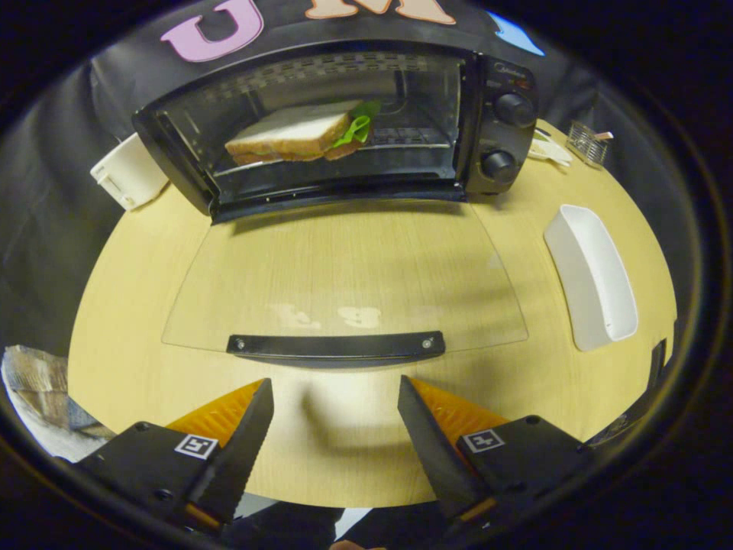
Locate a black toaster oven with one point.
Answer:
(499,114)

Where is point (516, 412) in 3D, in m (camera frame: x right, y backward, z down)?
(0.126, -0.144, 0.123)

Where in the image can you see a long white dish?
(591, 275)

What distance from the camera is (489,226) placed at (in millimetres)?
245

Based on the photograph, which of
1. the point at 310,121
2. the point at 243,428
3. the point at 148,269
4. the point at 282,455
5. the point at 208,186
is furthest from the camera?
the point at 148,269

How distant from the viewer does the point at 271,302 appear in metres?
0.21

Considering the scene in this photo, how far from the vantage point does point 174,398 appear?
0.16 m

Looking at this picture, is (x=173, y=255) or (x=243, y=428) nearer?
(x=243, y=428)

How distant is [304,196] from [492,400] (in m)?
0.27

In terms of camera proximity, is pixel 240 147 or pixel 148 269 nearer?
pixel 240 147

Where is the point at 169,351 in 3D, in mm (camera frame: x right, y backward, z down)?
(-195, -183, 87)

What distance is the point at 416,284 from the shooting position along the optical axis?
214mm

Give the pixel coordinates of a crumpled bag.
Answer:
[41,389]

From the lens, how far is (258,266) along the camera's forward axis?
0.23 m

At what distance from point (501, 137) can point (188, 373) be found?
1.218 feet

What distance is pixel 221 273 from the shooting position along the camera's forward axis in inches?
9.10

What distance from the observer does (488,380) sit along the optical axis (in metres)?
0.16

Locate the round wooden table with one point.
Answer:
[133,321]

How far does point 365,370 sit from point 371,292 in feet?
0.24

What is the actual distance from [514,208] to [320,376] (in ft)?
0.96

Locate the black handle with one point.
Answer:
(335, 345)

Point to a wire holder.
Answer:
[587,141]

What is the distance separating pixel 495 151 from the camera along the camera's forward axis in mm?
176
